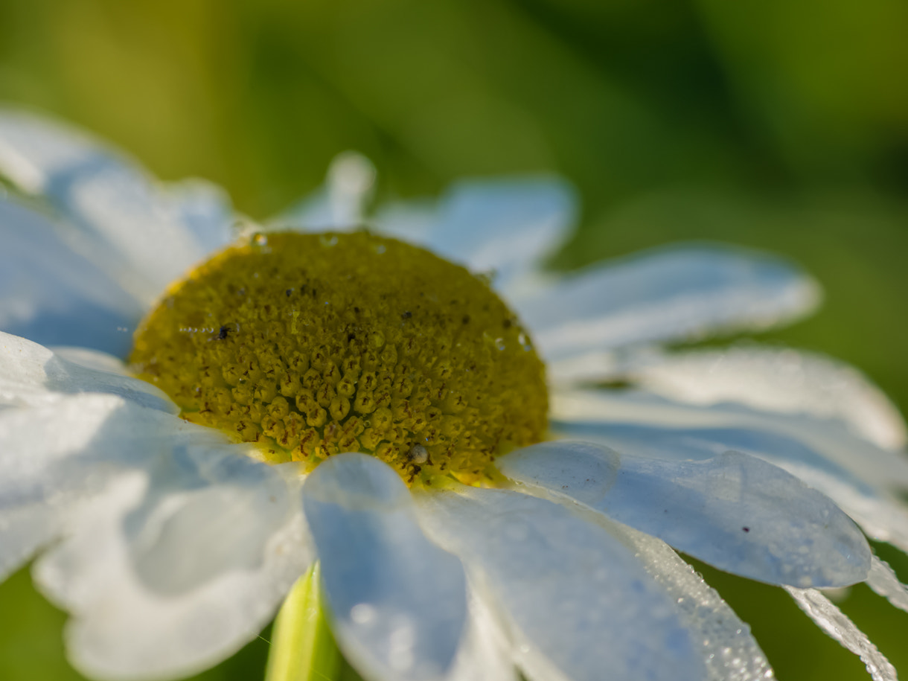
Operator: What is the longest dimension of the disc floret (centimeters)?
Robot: 1.5 centimetres.
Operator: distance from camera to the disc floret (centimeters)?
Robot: 5.1 centimetres.
